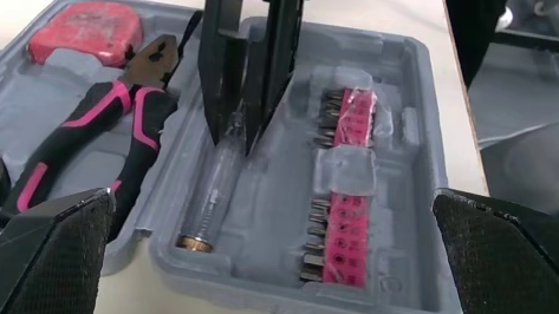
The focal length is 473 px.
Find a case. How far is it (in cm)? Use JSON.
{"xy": [402, 192], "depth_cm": 22.1}
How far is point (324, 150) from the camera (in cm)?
22.9
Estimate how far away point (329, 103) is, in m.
0.257
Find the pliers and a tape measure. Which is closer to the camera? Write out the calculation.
Pliers: pixel (94, 127), depth ≈ 23.8 cm
Tape measure: pixel (87, 29), depth ≈ 28.9 cm
Compare the depths: 23.8 < 28.9
Closer: pliers
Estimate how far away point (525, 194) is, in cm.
35.1
